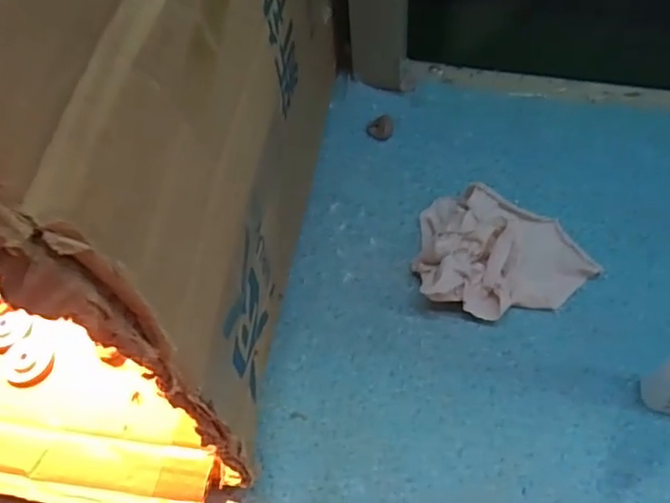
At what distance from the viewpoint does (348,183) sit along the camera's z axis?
0.407m

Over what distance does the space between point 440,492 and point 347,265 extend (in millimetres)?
146

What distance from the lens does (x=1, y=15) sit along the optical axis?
0.106 meters

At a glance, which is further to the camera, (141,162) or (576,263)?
(576,263)

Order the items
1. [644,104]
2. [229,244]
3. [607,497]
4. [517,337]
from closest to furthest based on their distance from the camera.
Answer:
[229,244]
[607,497]
[517,337]
[644,104]

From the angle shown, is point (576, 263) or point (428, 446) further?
point (576, 263)

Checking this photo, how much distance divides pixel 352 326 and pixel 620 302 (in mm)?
164

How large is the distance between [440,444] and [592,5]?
0.651 m

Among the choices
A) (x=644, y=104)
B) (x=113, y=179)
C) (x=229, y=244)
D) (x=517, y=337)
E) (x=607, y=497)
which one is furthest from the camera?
(x=644, y=104)

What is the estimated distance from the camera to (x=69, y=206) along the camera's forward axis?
121 mm

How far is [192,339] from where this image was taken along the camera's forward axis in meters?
0.188

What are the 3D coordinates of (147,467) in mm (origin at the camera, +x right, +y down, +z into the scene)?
(-96, 110, 297)

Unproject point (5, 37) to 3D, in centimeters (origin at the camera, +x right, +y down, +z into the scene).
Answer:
(-6.0, -3.9, 10.7)

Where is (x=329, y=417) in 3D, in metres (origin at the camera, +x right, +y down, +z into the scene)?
(-0.003, 0.092, 0.316)

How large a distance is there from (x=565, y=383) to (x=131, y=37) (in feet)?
0.909

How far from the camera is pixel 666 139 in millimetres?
404

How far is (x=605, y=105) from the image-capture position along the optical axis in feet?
1.411

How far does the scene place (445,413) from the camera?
310 millimetres

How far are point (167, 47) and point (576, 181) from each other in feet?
1.030

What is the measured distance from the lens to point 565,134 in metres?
0.416

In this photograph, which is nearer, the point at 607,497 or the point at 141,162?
the point at 141,162

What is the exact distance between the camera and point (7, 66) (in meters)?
0.108
